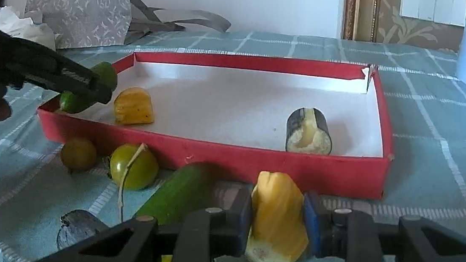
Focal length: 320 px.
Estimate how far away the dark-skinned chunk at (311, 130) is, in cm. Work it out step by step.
Real size ≈ 3.1 cm
Edges: (286, 129), (328, 132)
Size in the image = √((328 - 286)² + (132 - 129)²) = 42 px
Distance from the camera = focal length × real size / size in the image = 320 × 3.1 / 42 = 23.6 cm
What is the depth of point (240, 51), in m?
0.52
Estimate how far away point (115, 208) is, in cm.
19.1
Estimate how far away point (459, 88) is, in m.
0.42
